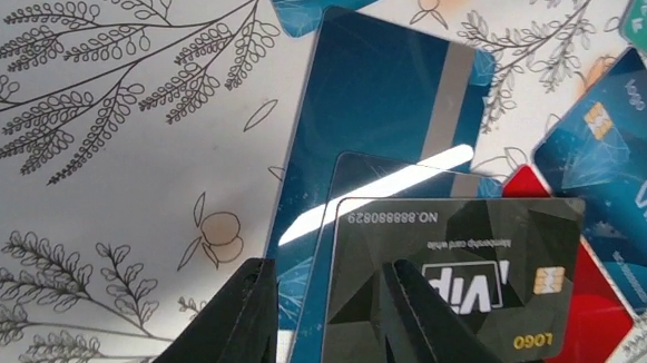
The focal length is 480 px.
A graduated filter darkens the photo progressively toward its top edge. Which of the red card at (599, 324) or the large VIP card at (613, 157) gets darkened more?
the large VIP card
Which side edge of the image, right or left, would the large VIP card at (613, 157) reach if pushed sideways along the longest route out?
left
If grasping right here misses the large VIP card at (613, 157), should the retry be further to the left or right in the camera view?
right
